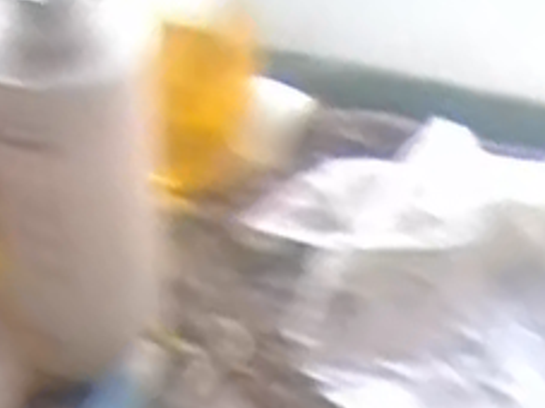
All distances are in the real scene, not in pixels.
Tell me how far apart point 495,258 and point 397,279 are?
3.6 centimetres

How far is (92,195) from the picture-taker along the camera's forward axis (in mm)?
459

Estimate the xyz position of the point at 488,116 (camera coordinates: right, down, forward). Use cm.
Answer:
(8.2, -3.4, 56.7)

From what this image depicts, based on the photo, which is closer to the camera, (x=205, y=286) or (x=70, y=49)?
(x=70, y=49)

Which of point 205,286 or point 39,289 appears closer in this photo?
point 39,289

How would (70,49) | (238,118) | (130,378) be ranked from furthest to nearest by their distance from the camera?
(238,118) > (130,378) > (70,49)

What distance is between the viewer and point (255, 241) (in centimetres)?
53.6

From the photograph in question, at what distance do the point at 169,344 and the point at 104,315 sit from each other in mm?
26

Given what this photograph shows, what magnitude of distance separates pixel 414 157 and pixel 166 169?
9.0cm

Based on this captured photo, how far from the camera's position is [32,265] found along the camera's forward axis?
455 millimetres

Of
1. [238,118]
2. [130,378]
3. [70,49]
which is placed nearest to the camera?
[70,49]

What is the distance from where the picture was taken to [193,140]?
0.53 meters

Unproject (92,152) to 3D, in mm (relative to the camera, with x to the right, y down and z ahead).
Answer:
(-56, -16, 450)

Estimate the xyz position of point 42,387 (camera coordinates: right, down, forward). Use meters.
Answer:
(-0.076, 0.061, 0.482)

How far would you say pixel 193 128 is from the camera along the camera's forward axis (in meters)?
0.52

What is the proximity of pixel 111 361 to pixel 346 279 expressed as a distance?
0.277 ft

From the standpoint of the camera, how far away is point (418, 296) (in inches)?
19.19

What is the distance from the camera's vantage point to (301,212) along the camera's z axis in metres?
0.54

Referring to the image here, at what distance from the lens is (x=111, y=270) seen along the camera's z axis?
1.577 feet

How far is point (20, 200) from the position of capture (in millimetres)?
439

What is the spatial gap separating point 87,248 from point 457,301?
0.12 metres

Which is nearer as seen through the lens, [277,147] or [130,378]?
[130,378]

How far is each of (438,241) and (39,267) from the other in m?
0.13
